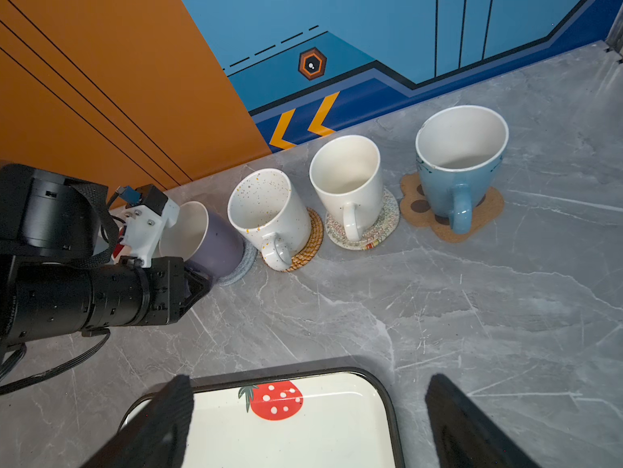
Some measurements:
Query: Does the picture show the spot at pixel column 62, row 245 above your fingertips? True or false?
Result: true
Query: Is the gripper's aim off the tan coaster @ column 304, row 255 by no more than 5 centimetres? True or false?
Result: false
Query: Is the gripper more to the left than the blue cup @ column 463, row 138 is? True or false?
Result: true
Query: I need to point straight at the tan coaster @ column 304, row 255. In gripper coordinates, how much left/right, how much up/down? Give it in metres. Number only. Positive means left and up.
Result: +0.008, -0.116
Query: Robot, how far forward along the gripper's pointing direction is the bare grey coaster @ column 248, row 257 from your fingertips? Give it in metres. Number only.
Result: 0.303
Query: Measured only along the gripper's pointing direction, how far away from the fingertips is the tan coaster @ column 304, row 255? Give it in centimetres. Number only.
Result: 27.6
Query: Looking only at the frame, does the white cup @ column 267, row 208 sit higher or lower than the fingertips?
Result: higher
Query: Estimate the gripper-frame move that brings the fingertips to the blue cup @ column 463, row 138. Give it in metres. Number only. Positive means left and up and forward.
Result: -0.170, +0.041, +0.249
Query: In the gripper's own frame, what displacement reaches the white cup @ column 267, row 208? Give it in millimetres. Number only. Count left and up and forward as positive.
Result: +65, -67, +325
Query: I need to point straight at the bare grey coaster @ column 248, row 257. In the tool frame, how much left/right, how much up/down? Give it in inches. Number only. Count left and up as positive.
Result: +3.8, -5.3
